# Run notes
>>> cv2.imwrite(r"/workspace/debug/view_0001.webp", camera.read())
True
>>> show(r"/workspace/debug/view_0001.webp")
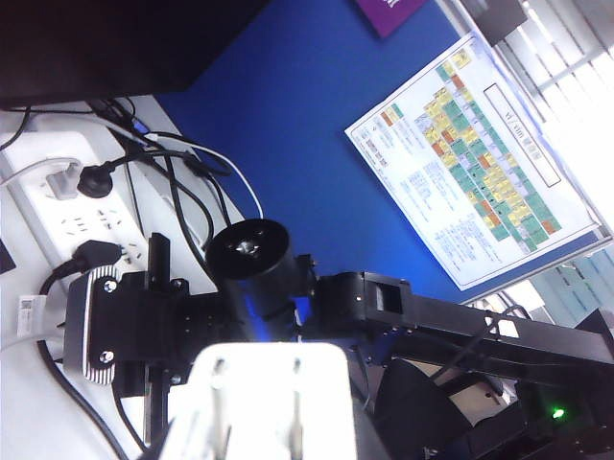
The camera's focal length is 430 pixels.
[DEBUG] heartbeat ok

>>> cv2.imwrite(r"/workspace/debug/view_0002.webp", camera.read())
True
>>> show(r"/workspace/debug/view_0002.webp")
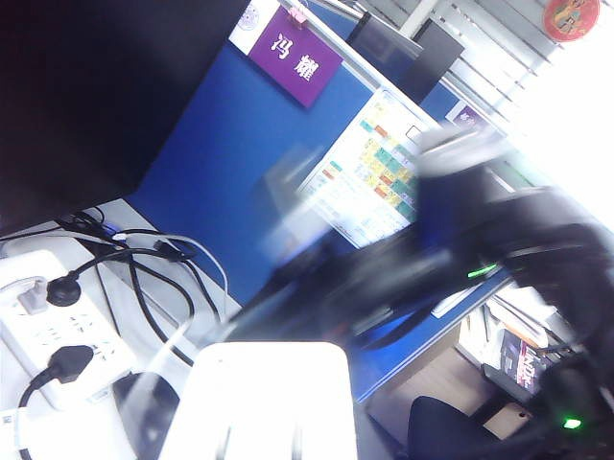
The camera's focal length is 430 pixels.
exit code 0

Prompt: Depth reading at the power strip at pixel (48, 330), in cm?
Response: 46.9 cm

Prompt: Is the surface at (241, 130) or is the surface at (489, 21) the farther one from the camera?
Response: the surface at (489, 21)

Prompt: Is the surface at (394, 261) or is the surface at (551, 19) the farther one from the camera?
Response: the surface at (551, 19)

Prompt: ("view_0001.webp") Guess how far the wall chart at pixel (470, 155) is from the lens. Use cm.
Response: 58.7 cm

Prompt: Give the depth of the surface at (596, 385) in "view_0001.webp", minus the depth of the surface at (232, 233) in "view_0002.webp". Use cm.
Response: -37.9 cm

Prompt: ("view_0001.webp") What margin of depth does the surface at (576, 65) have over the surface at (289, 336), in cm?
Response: 124.7 cm

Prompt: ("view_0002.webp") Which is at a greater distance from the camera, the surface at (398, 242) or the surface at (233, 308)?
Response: the surface at (233, 308)

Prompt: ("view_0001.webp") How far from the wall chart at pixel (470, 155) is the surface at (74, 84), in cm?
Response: 46.6 cm

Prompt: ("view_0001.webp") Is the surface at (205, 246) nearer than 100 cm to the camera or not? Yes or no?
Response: yes

